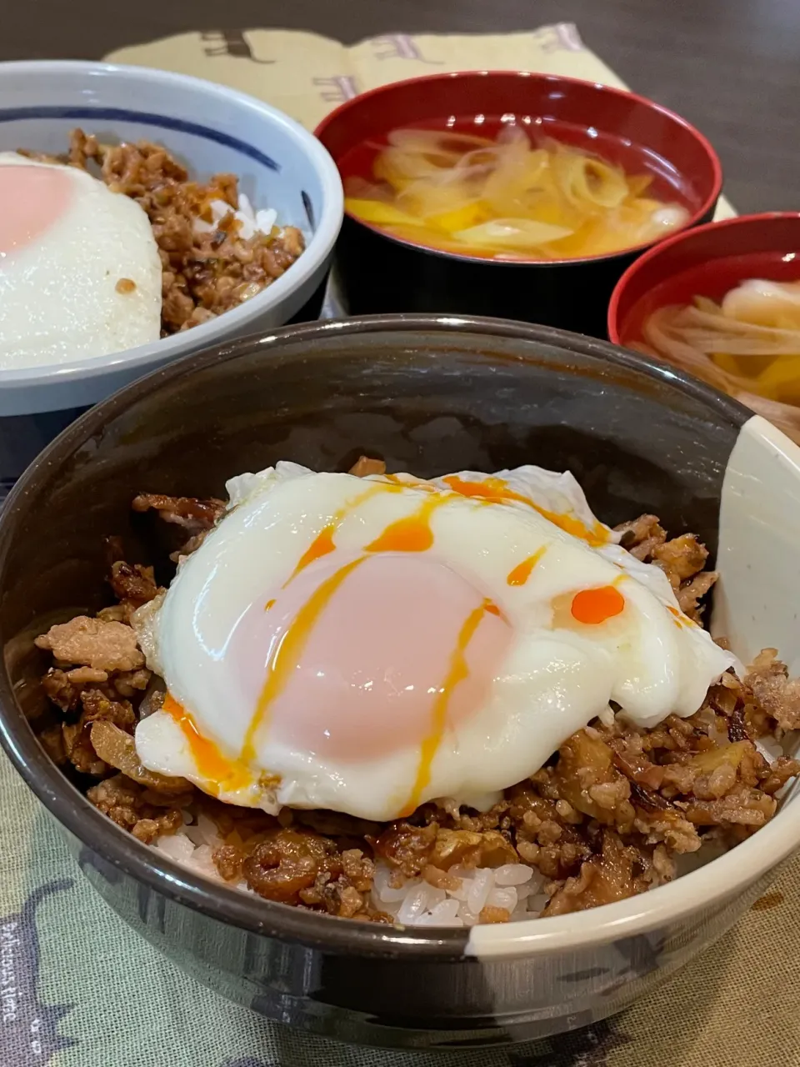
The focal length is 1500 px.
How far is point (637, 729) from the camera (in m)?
0.270
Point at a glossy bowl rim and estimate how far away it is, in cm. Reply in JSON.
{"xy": [541, 79], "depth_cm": 43.1}
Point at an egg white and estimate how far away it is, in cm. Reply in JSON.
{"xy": [476, 553], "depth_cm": 27.9}
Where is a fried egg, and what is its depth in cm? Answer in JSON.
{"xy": [407, 638], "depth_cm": 26.1}
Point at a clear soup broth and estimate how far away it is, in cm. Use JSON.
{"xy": [515, 189], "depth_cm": 41.6}
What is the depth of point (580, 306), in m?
0.355
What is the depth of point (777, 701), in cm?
27.3
